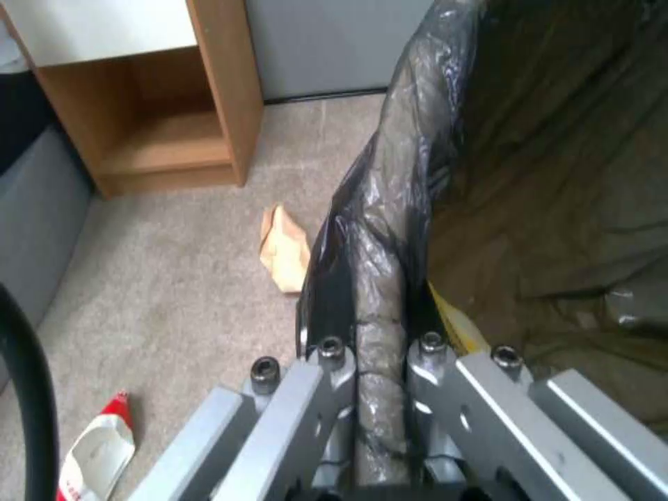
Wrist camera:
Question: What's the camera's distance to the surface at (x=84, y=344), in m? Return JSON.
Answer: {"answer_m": 0.670}

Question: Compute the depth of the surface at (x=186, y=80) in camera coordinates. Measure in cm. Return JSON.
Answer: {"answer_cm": 106.1}

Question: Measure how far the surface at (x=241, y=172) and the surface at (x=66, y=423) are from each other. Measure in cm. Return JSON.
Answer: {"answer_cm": 53.4}

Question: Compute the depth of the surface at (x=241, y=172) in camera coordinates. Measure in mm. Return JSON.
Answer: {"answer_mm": 896}

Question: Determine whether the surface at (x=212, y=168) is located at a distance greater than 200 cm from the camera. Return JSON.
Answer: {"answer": false}

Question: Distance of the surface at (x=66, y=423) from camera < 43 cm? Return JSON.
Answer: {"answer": false}

